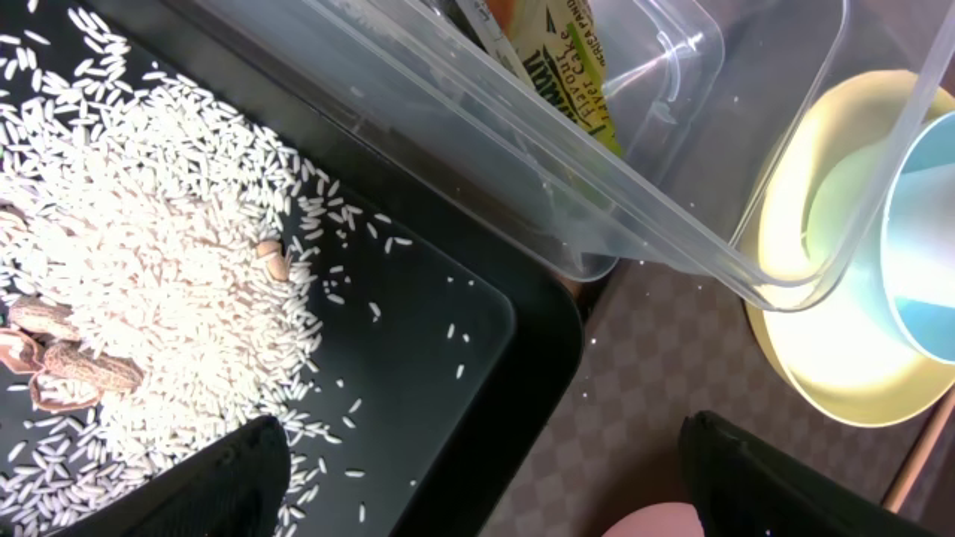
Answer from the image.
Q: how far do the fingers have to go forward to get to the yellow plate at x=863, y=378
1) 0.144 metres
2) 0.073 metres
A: 1
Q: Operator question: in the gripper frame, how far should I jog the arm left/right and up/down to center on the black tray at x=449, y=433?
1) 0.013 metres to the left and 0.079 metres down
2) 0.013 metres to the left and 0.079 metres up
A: 1
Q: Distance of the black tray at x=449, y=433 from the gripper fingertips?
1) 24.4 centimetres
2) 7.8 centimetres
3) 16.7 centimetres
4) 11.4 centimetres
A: 4
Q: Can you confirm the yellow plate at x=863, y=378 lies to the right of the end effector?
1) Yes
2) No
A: 1
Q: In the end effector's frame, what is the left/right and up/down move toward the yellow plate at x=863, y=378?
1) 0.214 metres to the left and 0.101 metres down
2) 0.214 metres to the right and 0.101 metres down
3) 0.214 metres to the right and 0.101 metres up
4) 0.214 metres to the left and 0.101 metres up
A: 2
